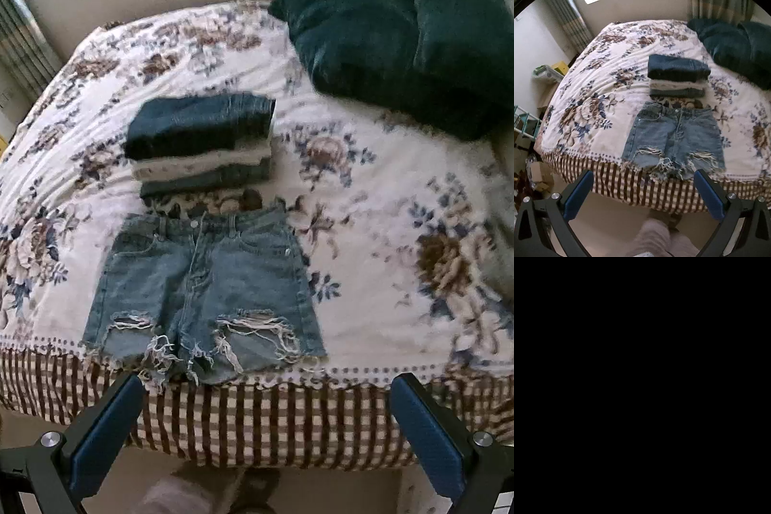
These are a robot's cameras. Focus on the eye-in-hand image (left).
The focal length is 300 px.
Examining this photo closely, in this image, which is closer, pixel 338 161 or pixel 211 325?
pixel 211 325

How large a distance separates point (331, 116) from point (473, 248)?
0.473 meters

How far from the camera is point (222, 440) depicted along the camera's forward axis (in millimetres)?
429

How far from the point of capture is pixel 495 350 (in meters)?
0.437

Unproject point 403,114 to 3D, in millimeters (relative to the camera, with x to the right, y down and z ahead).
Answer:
(406, -416, 692)

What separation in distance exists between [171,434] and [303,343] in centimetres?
28.6

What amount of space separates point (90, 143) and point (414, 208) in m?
0.870

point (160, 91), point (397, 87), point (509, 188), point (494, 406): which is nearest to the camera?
point (494, 406)

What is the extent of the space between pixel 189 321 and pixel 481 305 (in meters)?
0.587

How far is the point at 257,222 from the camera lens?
0.576m

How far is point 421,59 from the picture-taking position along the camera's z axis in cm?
54.2

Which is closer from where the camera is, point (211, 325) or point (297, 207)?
point (211, 325)

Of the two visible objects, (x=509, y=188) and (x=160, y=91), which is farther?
(x=160, y=91)

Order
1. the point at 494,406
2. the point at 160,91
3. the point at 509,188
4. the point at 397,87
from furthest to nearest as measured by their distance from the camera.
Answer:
the point at 160,91
the point at 397,87
the point at 509,188
the point at 494,406

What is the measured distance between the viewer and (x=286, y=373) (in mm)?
470

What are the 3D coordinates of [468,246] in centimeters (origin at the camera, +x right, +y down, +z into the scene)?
(46.3, -3.6, 53.0)

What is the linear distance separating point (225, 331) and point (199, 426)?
17.4 cm

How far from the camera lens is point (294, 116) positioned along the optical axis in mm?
696

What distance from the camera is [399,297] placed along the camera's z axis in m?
0.501

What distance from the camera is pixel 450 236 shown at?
0.542m

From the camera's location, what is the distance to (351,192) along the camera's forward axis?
0.594 metres

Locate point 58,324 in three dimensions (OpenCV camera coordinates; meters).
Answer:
(-0.431, 0.132, 0.522)

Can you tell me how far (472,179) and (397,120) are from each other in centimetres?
25.3
